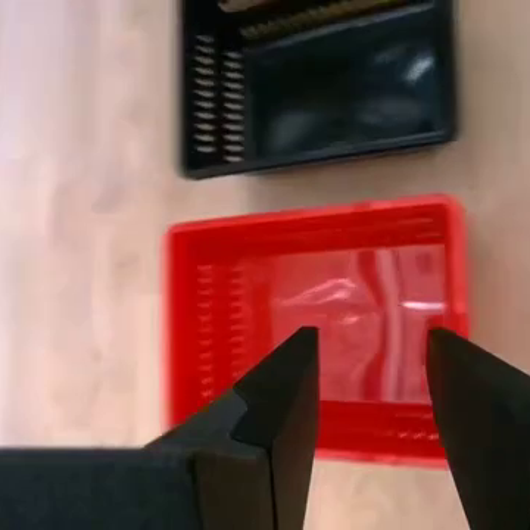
Q: Gripper needs to line up with the black basket at column 318, row 75. Right or left?
[A] right
[B] left
A: B
Q: To bring the black basket at column 318, row 75 over to the red basket at column 351, row 270, does the robot need to move it down or up in the image?
[A] down
[B] up
A: A
Q: Assess: does a 300 millimetres forward motion of the gripper take the fingertips past the red basket at column 351, row 270?
[A] No
[B] Yes
A: B
Q: If we moved the red basket at column 351, row 270 instead of the camera, which way sideways would it need to go to be horizontally centred in the photo?
[A] right
[B] left
A: B
